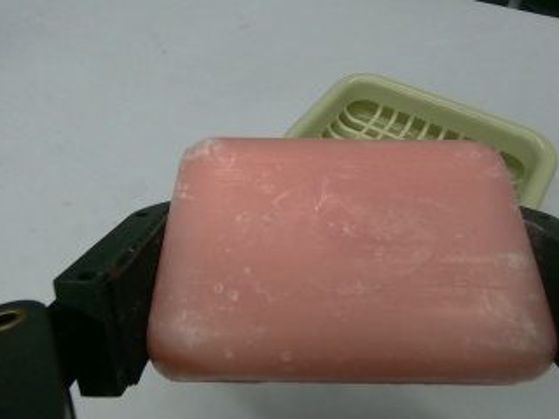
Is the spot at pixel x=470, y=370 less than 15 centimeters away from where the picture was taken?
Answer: yes
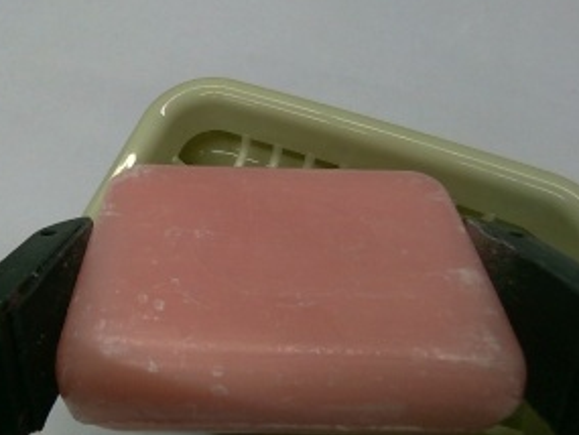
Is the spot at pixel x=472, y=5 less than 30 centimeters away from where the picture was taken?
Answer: yes
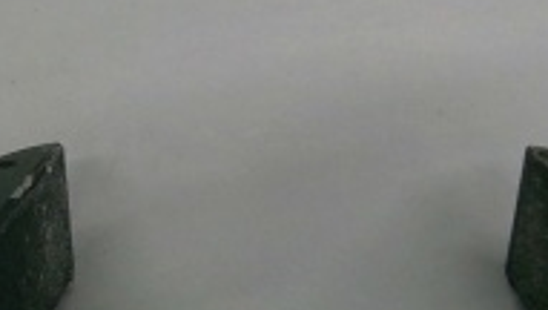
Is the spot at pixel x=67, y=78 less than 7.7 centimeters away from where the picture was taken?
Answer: no
